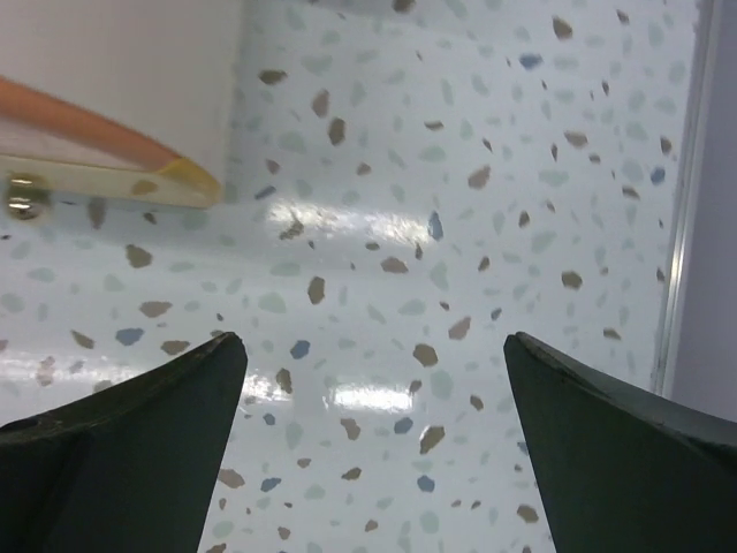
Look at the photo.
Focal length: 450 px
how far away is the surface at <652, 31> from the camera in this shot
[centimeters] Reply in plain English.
In this image, the depth of the surface at <652, 31> is roughly 37.4 cm.
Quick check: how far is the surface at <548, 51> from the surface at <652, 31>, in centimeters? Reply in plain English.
The 3D distance between the surface at <548, 51> and the surface at <652, 31> comes to 9.6 cm.
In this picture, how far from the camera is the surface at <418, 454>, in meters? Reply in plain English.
The range from the camera to the surface at <418, 454> is 0.356 m.
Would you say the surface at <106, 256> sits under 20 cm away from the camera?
No.
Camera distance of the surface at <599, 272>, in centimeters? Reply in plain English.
The distance between the lens and the surface at <599, 272> is 37.5 cm.
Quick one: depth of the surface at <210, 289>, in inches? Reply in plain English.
In camera coordinates, the surface at <210, 289> has a depth of 12.9 in.
